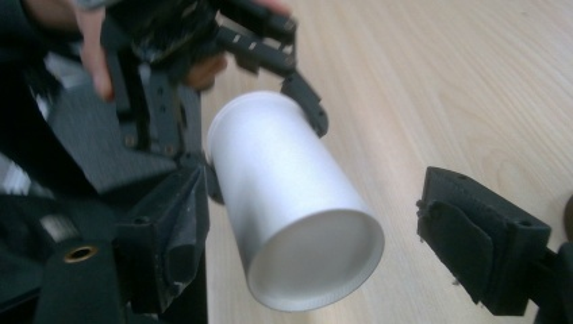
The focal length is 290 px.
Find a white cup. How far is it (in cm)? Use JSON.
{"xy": [308, 235], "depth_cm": 10.8}
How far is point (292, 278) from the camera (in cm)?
11.7
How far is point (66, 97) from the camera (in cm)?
120.3
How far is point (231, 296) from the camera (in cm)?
21.0
